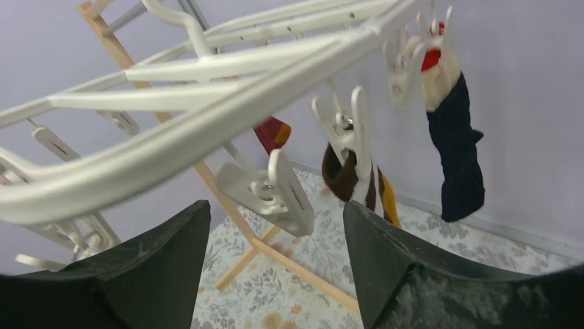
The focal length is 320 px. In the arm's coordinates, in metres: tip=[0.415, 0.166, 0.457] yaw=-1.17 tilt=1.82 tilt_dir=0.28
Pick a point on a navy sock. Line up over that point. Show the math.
Navy sock: at (458, 149)
Going straight down, the gripper lands: below the image
Error right in the image ~ 0.133 m
Error up in the image ~ 0.159 m
Image right, in the arm's axes = (cos(yaw), sin(yaw)) = (cos(-1.17), sin(-1.17)) = (0.390, -0.921)
Image up, in the arm's axes = (-sin(yaw), cos(yaw)) = (0.921, 0.390)
Move = error right * image right + error up * image up = 0.133 * (0.390, -0.921) + 0.159 * (0.921, 0.390) = (0.198, -0.060) m
Target = tip + move = (0.415, 0.166) + (0.198, -0.060) = (0.613, 0.106) m
Length of the move = sqrt(0.198**2 + (-0.060)**2) = 0.207 m
Lined up already (within 0.02 m)? 0.207 >= 0.02, so no
